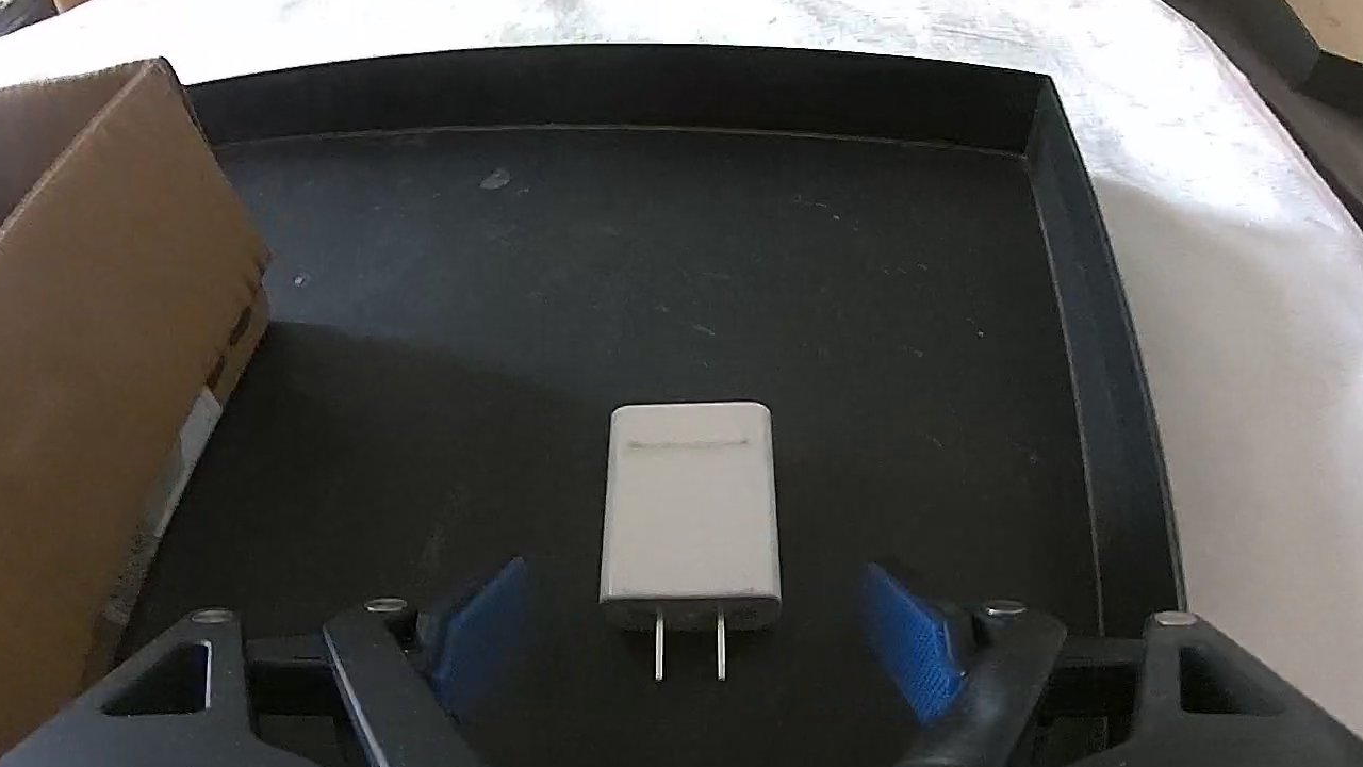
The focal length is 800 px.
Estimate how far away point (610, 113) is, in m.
0.27
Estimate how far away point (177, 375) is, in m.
0.17
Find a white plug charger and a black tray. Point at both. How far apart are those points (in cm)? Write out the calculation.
White plug charger: at (688, 505), depth ~ 14.3 cm
Black tray: at (1088, 315), depth ~ 18.7 cm
Difference in the image plane ~ 11.0 cm
Depth difference = 18.7 - 14.3 = 4.4 cm
Total distance = sqrt(difference in the image plane**2 + depth difference**2) = sqrt(11.0**2 + 4.4**2) = 11.8 cm
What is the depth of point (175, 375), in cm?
16.7
